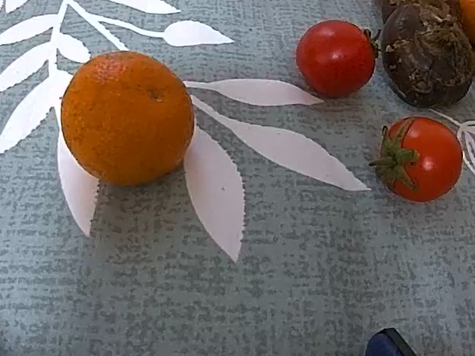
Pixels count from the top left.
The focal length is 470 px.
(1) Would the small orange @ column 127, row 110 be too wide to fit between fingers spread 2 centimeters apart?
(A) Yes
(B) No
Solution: (A) Yes
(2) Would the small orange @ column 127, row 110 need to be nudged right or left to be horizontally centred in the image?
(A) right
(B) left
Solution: (A) right
